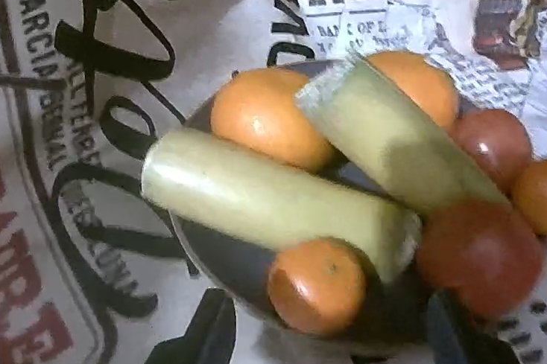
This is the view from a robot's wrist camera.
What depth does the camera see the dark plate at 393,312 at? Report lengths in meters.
0.179 meters
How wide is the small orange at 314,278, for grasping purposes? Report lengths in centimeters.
3.4 centimeters
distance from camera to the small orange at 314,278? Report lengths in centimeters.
15.1 centimeters
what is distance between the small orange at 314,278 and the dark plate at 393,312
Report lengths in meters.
0.046 meters
